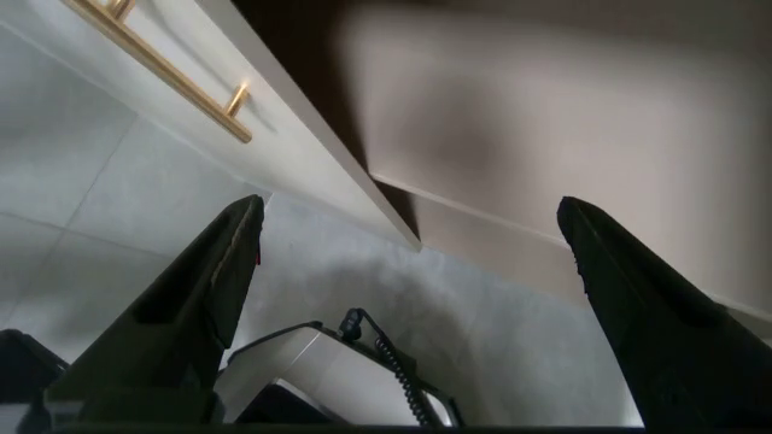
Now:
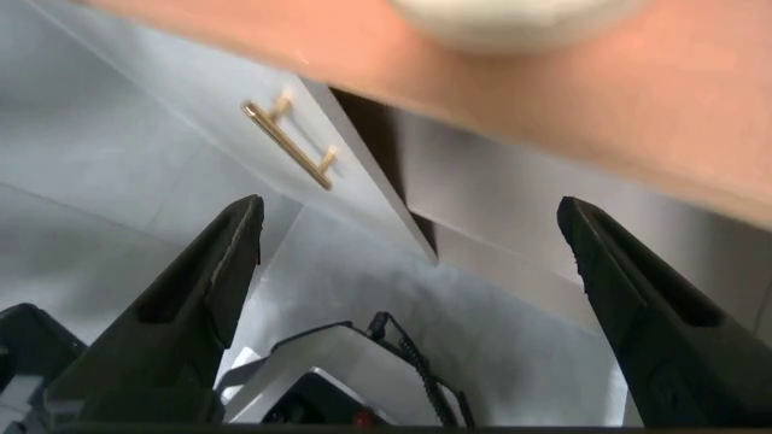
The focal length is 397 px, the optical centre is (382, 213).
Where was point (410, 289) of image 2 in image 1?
[393, 280]
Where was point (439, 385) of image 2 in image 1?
[424, 393]
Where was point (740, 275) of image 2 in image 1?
out of view
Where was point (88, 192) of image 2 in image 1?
out of view
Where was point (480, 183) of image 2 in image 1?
[461, 139]
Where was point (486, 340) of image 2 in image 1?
[480, 333]
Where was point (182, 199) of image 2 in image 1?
[119, 187]
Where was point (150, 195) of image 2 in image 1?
[75, 183]
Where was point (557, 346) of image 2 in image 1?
[561, 335]
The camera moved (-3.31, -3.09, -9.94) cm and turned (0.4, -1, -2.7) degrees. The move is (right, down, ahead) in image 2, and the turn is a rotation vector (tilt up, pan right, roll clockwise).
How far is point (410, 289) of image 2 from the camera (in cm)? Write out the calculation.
Match in image 1: (393, 280)
Lens distortion: small
With the camera's turn undone = (393, 280) rotated by (-0.4, 1, 2.7) degrees = (397, 284)
Shift in x = 397 - 410 = -13 px
Pixels from centre = 397 - 382 = 15 px
Depth = (focal length * move right - pixels from centre * move ahead) / shift = (397 * (-3.31) - 15 * (-9.94)) / (-13) = (-1314.07 - (-149.1)) / (-13) = -1164.97 / (-13) = 89.6 cm
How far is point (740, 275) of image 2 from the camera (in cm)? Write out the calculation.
Match in image 1: out of view, so can't triangulate
Estimated depth ≈ 39.0 cm
